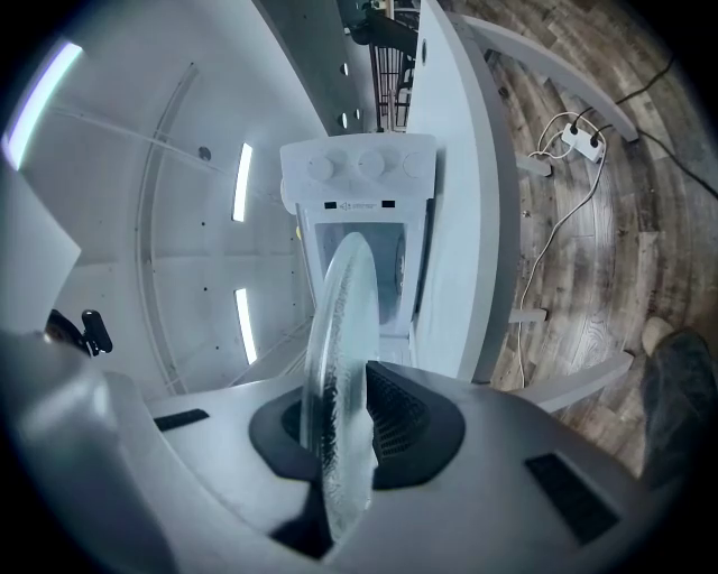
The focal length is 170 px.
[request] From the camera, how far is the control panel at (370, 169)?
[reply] ~211 millimeters.
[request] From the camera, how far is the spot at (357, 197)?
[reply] ~238 millimeters.
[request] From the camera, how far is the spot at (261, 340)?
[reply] ~3267 millimeters.
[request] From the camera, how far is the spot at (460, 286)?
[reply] ~174 millimeters.
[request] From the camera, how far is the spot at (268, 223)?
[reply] ~3319 millimeters.
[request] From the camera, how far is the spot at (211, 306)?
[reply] ~2196 millimeters.
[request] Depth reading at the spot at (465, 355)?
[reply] ~157 millimeters.
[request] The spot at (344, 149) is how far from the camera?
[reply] ~201 millimeters.
